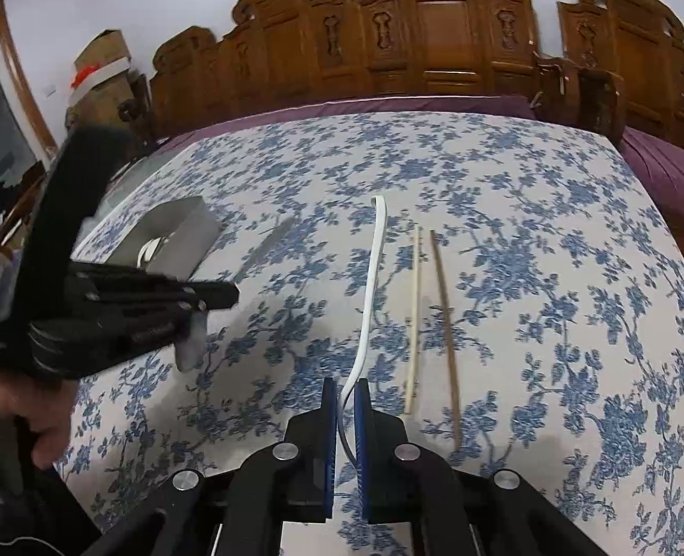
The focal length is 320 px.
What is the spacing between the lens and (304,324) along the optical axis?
0.263 m

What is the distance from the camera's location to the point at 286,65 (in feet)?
4.014

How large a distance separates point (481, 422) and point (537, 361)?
0.063 m

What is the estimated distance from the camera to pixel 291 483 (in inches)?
2.60

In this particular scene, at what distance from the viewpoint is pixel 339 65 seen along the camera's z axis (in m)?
1.145

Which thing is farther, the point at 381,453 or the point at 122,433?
the point at 122,433

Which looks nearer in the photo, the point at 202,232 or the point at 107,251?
the point at 202,232

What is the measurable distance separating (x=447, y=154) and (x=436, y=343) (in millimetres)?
322

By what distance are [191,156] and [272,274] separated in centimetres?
63.4

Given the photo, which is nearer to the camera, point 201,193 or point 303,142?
point 201,193

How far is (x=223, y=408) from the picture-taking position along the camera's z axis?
0.221 metres

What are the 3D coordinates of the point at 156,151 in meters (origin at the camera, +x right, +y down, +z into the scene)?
(-1.052, -0.753, 1.513)

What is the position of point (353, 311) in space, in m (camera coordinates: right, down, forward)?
(0.009, 0.028, 0.262)

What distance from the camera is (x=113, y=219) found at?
1.987 ft

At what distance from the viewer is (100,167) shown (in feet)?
0.308

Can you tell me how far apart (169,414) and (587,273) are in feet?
1.290

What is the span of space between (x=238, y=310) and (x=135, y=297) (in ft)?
0.523

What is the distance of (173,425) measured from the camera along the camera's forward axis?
21.6 centimetres

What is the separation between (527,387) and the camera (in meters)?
0.182

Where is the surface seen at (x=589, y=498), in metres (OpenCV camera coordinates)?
(0.153, 0.129, 0.115)

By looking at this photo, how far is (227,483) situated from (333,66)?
1.454 m

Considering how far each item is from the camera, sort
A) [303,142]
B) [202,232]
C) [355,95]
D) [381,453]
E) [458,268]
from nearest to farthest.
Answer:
[381,453]
[458,268]
[202,232]
[303,142]
[355,95]

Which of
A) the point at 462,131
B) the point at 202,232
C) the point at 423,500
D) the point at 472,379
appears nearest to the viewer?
the point at 423,500
